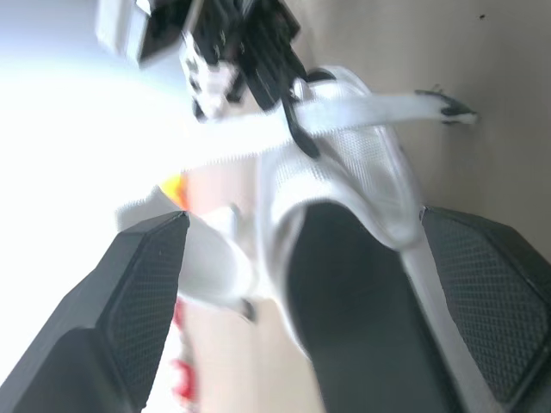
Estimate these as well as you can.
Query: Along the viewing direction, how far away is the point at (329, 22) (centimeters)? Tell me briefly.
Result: Approximately 25.6 cm.
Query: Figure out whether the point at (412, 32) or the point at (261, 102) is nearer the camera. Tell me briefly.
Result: Should be the point at (412, 32).
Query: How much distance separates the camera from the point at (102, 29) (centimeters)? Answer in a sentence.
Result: I'd say 17.5 cm.
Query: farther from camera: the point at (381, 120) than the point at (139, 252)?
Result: Yes
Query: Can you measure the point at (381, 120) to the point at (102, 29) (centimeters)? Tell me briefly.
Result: ~15.3 cm
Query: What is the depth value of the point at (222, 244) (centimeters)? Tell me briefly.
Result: 22.9 cm or so.
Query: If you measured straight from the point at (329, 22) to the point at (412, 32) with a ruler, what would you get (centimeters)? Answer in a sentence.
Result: The distance is about 10.3 cm.
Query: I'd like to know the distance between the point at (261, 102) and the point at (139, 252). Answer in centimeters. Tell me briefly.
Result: 15.4 cm or so.
